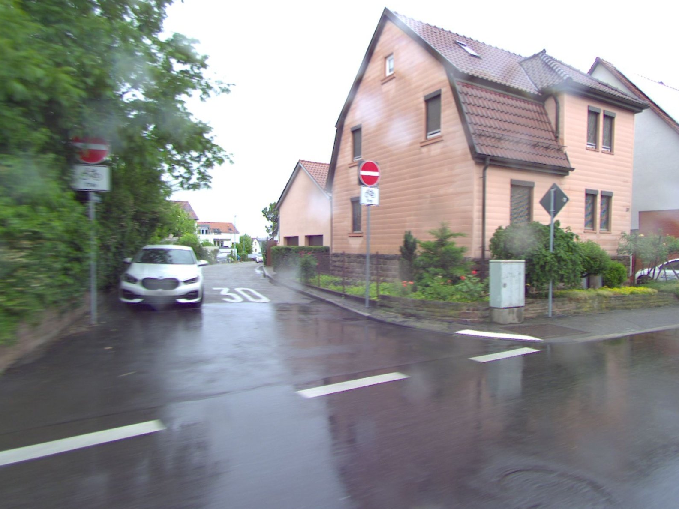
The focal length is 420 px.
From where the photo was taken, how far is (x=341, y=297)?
38.0 ft

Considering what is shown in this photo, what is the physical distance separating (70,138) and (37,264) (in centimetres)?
276

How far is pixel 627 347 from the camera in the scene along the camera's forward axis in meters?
14.9

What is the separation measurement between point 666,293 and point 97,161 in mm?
17089

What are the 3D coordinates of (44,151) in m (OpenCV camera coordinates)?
(-4.06, -1.36, 5.73)

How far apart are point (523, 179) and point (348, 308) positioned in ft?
23.3

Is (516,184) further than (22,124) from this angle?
Yes

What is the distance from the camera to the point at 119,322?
8835 millimetres

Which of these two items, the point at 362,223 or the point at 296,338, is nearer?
the point at 362,223

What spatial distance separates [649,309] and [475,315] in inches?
251

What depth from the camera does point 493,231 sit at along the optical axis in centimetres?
1102

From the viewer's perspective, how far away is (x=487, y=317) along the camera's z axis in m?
9.18

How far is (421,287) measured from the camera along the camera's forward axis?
415 inches

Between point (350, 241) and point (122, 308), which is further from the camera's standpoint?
point (350, 241)

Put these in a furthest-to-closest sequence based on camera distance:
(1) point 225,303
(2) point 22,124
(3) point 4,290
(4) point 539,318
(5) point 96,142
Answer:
(1) point 225,303
(4) point 539,318
(5) point 96,142
(2) point 22,124
(3) point 4,290

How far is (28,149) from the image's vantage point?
18.7ft

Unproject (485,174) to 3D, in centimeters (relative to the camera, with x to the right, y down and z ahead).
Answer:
(429, -226, 1247)

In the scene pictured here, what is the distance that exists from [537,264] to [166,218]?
10.8 meters

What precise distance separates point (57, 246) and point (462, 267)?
835 cm

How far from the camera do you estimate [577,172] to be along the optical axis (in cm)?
1486

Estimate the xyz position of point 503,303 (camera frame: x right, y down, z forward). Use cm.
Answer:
(354, 103, 916)

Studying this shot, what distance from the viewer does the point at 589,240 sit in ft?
41.9

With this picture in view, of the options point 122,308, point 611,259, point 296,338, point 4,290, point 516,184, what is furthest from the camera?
point 296,338
